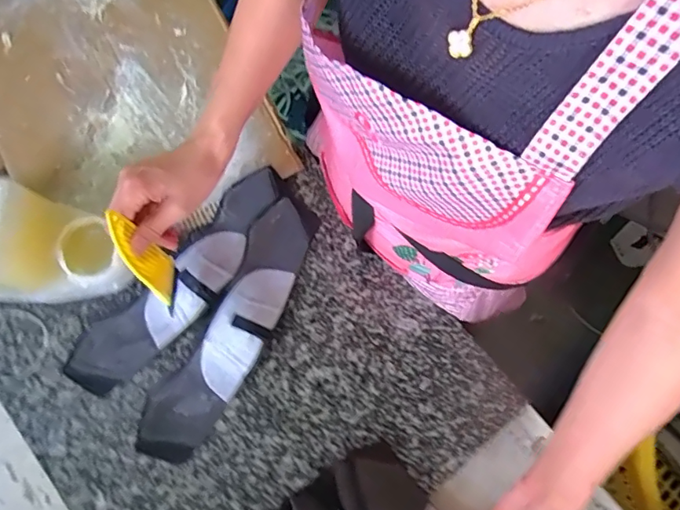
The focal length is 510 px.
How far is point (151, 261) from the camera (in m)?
0.489
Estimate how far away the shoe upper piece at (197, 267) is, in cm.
58.4
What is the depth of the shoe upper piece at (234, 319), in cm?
57.1
